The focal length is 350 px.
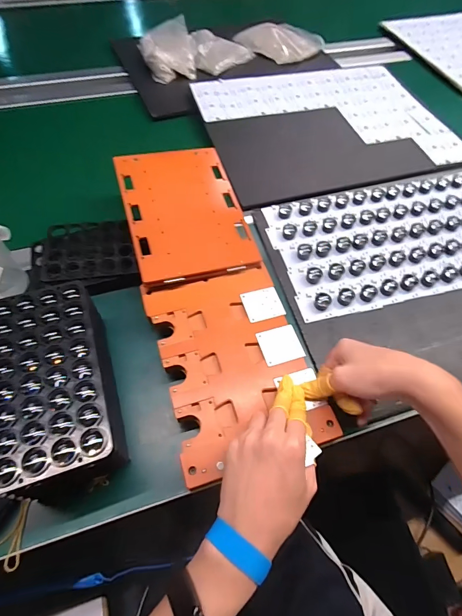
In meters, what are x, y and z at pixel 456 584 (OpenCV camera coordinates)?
(0.477, 0.584, 0.741)

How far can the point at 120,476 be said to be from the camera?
14.55 inches

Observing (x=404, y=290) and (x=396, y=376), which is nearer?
(x=396, y=376)

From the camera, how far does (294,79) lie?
0.77 metres

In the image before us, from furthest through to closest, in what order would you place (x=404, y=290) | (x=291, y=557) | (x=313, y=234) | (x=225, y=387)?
(x=313, y=234) → (x=404, y=290) → (x=291, y=557) → (x=225, y=387)

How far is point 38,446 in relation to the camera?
0.30 m

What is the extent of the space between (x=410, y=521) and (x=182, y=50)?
1.19 metres

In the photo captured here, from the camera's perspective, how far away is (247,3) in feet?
3.94

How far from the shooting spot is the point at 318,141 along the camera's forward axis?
68.9 centimetres

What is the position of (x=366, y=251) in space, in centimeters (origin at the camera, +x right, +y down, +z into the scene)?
(20.8, -8.7, 53.8)

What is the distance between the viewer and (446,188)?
615 mm

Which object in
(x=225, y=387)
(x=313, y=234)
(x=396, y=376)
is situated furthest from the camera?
(x=313, y=234)

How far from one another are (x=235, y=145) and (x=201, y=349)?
1.501 ft

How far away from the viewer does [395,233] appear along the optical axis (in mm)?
547

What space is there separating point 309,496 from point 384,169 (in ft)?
1.93

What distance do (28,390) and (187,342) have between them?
0.554 feet

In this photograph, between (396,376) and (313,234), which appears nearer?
(396,376)

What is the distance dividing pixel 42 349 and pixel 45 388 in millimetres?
43

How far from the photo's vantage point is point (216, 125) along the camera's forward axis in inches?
26.82

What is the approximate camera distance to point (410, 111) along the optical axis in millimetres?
731

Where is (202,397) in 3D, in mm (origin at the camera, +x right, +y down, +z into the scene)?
(-31, 98, 385)

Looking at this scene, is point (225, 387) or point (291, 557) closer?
point (225, 387)

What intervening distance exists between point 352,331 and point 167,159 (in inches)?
14.94
